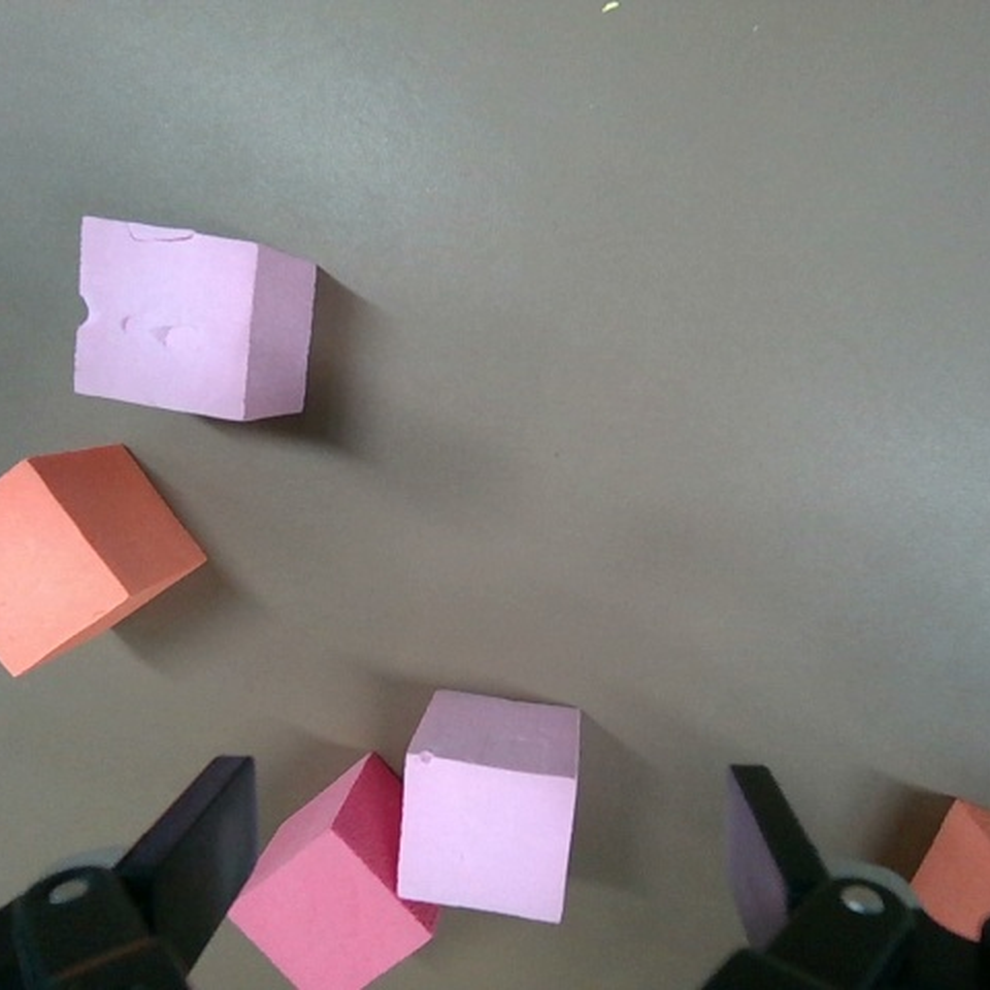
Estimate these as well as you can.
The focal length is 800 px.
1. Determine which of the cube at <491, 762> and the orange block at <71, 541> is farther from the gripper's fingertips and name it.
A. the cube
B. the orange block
B. the orange block
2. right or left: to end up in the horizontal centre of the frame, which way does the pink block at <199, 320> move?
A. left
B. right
B. right
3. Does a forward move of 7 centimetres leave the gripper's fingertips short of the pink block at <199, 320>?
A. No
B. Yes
B. Yes
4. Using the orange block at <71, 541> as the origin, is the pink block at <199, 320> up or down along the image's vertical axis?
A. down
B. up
B. up
